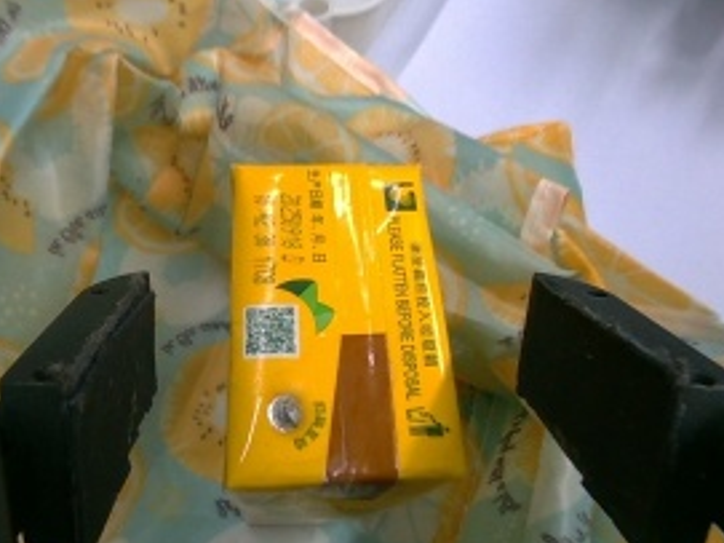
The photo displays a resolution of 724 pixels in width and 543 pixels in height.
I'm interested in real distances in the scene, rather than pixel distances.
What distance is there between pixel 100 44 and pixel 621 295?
0.523ft

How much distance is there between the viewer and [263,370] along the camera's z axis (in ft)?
0.32

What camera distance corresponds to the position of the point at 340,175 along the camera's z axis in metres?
0.12

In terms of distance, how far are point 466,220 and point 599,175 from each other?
5.30 inches

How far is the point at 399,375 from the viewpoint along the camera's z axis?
0.10 m

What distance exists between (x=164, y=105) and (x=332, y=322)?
0.12 meters

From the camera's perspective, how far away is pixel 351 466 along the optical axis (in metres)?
0.09

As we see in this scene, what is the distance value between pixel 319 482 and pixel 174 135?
0.462 ft

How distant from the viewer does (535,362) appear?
0.10 m

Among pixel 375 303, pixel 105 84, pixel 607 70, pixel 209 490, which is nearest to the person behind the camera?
pixel 375 303

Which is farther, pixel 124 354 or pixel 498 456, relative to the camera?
pixel 498 456

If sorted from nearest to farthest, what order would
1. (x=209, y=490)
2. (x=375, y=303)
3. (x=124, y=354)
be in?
(x=124, y=354), (x=375, y=303), (x=209, y=490)

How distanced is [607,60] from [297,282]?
25.7 centimetres

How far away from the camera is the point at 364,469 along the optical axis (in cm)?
9.3

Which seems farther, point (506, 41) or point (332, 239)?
point (506, 41)

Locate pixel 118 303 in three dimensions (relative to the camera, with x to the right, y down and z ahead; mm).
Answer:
(-37, 5, 83)

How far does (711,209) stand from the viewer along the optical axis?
10.54 inches

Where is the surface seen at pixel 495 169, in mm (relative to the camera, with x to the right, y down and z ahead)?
(36, -28, 166)

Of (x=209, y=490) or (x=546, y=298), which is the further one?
(x=209, y=490)

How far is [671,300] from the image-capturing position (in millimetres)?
165

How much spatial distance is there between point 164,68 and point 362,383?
0.14 meters

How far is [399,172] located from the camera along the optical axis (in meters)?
0.12

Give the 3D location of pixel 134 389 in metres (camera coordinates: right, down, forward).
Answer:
(-0.035, 0.018, 0.085)
